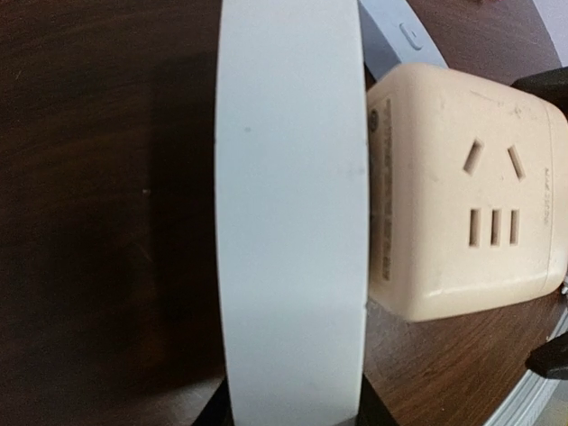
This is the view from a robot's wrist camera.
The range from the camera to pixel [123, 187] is 112 mm.
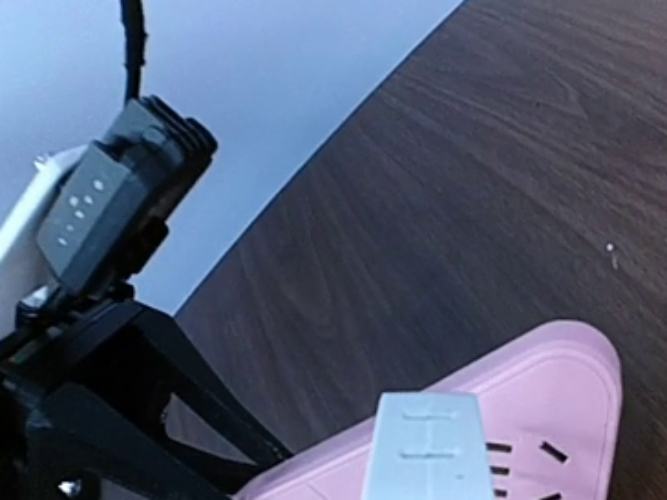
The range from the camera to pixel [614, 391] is 139 mm.
